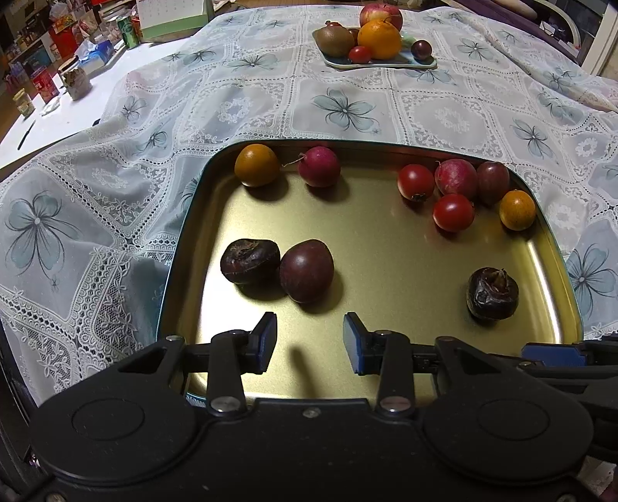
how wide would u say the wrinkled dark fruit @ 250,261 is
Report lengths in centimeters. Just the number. 4.2
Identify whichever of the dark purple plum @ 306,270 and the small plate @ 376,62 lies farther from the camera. small plate
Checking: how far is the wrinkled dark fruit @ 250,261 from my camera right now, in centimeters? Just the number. 18.3
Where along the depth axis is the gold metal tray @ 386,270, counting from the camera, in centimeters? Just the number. 21.6
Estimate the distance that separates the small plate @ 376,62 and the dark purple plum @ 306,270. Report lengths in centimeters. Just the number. 37.0
